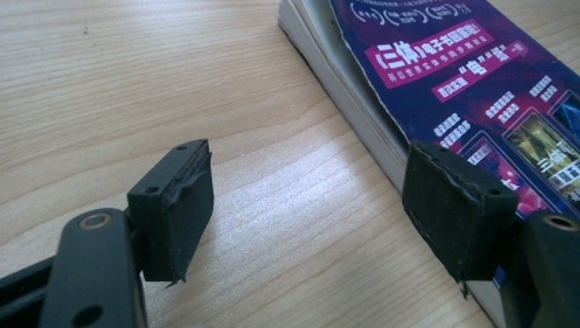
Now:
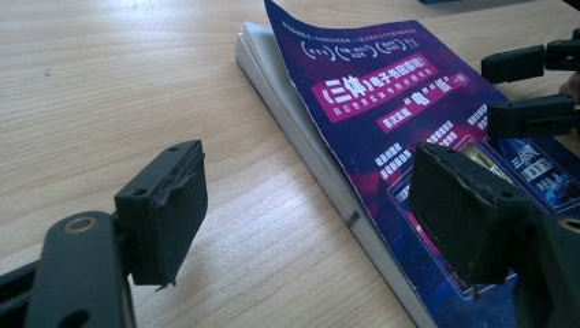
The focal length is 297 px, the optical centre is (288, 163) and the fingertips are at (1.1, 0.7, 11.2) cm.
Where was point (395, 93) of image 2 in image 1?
[450, 61]
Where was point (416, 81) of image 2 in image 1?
[471, 49]
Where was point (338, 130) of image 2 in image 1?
[394, 97]
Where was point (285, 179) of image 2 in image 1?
[336, 148]
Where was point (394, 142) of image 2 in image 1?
[452, 113]
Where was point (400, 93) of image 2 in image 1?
[454, 61]
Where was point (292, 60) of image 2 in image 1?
[343, 21]
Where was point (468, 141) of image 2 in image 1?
[531, 114]
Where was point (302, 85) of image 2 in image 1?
[356, 48]
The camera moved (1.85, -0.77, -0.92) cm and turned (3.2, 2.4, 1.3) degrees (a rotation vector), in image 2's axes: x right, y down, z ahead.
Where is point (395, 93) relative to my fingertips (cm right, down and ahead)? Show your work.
In image 1: (450, 61)
Lens distortion: small
With the camera's turn undone = (450, 61) rotated by (-3.2, -2.4, -1.3) degrees = (430, 78)
Parallax in x = 430 - 395 = 35 px
Pixels from centre = 430 - 288 = 142 px
Depth = (focal length * move right - pixels from centre * move ahead) / parallax = (297 * 1.85 - 142 * (-0.92)) / 35 = (549.45 - (-130.64)) / 35 = 680.09 / 35 = 19.4 cm
Right of the camera = (x - centre x) * depth / focal length = (395 - 288) * 19.4 / 297 = 7.0 cm
Down from the camera = (y - centre y) * depth / focal length = (93 - 163) * 19.4 / 297 = -4.6 cm
Offset = (right, down, depth) - fingertips = (7.0, -4.6, 19.4) - (1.1, 0.7, 11.2) = (5.9, -5.3, 8.2) cm
Would the fingertips close on that exact spot? no
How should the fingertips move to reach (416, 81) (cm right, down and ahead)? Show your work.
In image 1: (471, 49)
Lens distortion: small
With the camera's turn undone = (471, 49) rotated by (-3.2, -2.4, -1.3) degrees = (449, 66)
Parallax in x = 449 - 416 = 33 px
Pixels from centre = 449 - 288 = 161 px
Depth = (focal length * move right - pixels from centre * move ahead) / parallax = (297 * 1.85 - 161 * (-0.92)) / 33 = (549.45 - (-148.12)) / 33 = 697.57 / 33 = 21.1 cm
Right of the camera = (x - centre x) * depth / focal length = (416 - 288) * 21.1 / 297 = 9.1 cm
Down from the camera = (y - centre y) * depth / focal length = (81 - 163) * 21.1 / 297 = -5.8 cm
Offset = (right, down, depth) - fingertips = (9.1, -5.8, 21.1) - (1.1, 0.7, 11.2) = (8.0, -6.5, 9.9) cm
Would the fingertips close on that exact spot? no
